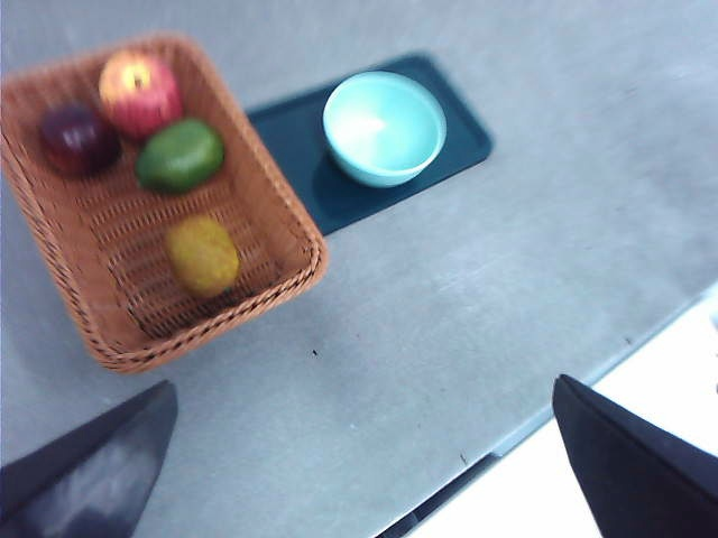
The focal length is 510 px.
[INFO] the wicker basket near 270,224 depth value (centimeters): 46.3
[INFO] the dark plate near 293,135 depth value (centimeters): 55.1
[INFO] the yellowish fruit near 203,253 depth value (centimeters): 41.4
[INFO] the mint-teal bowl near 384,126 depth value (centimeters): 56.3
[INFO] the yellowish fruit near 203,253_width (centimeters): 5.1
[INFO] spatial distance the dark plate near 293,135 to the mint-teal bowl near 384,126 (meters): 0.100
